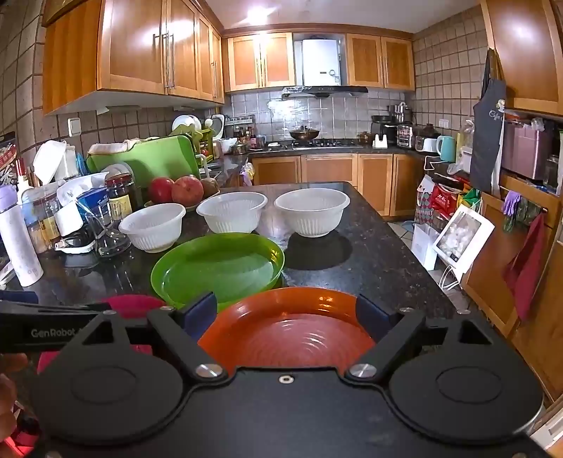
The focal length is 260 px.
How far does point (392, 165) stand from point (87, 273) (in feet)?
9.079

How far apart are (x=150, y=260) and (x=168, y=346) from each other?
0.380m

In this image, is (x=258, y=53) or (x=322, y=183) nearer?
(x=322, y=183)

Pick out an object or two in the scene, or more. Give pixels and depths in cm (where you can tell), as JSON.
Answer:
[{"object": "bowls", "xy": [153, 227]}, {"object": "green plate", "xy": [218, 270], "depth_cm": 35.5}, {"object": "orange plate", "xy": [292, 328], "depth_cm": 24.5}]

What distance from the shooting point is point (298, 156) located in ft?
8.357

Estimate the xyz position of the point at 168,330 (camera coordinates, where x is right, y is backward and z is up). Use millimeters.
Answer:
(-38, -72, -31)

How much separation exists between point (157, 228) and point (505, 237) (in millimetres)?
1571

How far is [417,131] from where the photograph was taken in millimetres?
2326

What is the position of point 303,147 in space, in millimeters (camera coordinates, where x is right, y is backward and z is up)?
(139, -2606, 886)

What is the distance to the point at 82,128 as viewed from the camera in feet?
2.875

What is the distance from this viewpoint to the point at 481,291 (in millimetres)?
1334

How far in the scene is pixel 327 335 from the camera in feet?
0.763

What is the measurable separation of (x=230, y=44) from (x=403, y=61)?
6.263 ft

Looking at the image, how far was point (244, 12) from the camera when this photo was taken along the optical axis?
5.730 feet

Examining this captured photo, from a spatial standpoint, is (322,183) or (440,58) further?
(440,58)

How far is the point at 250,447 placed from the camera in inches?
1.34

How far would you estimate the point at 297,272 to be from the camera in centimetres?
34.6

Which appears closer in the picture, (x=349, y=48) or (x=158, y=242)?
(x=158, y=242)
